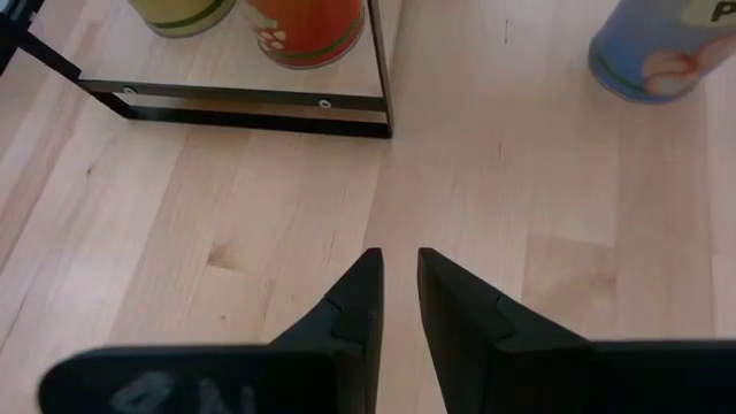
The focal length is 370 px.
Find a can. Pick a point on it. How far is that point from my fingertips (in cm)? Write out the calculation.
Where the fingertips would meet: pixel (404, 269), depth ≈ 10.9 cm
Can: pixel (307, 30), depth ≈ 18.9 cm
Forward = object depth − fingertip depth = 18.9 − 10.9 = 8.0 cm
Right of the fingertips ≈ -4.2 cm
Down from the fingertips ≈ -10.8 cm
Total distance = √(forward² + right² + down²) = √(8.0² + (-4.2)² + (-10.8)²) = 14.1 cm
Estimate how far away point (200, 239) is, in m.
0.237
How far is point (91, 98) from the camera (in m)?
0.285
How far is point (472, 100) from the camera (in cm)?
24.5
